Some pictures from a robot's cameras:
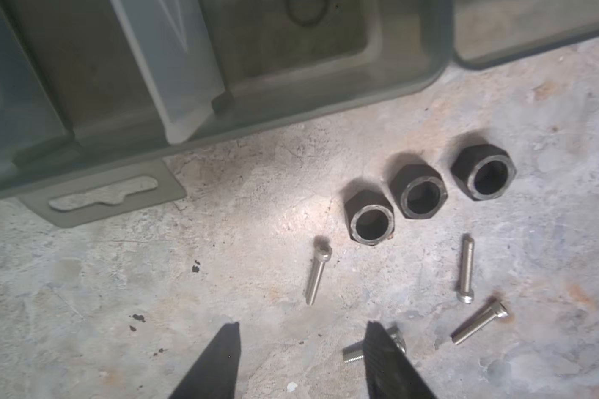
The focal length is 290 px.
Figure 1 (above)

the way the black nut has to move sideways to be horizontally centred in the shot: left.
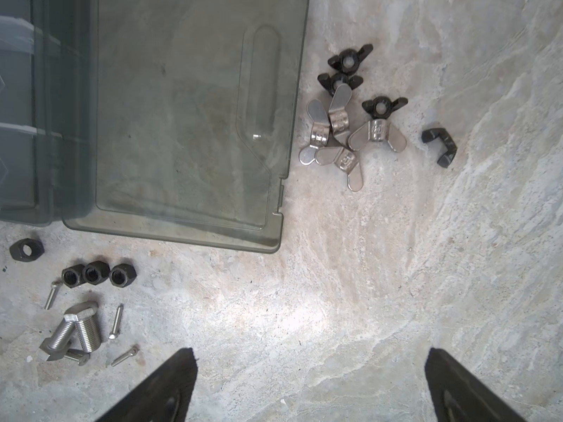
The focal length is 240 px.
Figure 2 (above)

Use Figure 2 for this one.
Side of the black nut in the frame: left.
